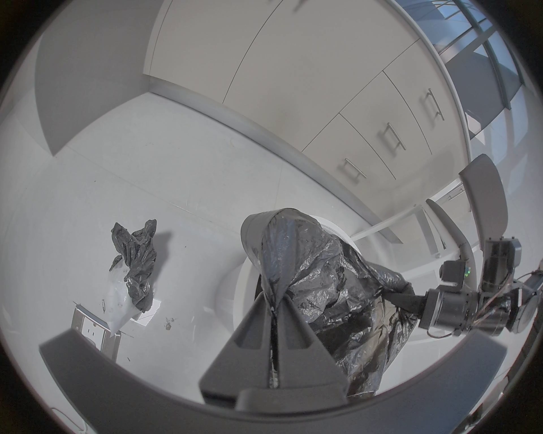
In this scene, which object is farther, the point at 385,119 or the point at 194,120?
the point at 194,120

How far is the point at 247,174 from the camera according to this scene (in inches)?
20.41

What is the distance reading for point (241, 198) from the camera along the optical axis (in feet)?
1.497

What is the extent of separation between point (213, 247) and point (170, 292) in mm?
143

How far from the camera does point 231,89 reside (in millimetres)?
410

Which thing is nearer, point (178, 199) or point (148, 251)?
point (148, 251)

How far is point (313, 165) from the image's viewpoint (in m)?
0.671

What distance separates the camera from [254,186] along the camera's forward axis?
1.681 ft

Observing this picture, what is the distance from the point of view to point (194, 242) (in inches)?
12.78

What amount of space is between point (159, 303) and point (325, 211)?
711 mm

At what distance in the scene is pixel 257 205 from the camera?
18.94 inches

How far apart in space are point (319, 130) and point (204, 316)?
2.243ft

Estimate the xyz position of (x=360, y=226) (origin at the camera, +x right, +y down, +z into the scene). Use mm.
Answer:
(577, 58, 851)

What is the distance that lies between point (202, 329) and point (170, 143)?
0.545m

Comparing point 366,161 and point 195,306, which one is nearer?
point 195,306

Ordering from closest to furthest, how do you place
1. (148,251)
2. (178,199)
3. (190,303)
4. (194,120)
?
(148,251) → (190,303) → (178,199) → (194,120)

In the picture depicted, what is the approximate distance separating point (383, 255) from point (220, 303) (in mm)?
1136

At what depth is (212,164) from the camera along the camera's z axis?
0.456 m

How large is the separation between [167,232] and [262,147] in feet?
1.797

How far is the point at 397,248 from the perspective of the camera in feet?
3.438

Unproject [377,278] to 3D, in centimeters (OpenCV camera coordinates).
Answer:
(15.2, 8.7, 17.1)

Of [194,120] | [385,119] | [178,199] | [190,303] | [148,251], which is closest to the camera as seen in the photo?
[148,251]

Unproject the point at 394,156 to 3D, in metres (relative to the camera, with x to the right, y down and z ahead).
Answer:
(0.540, -0.266, 0.491)
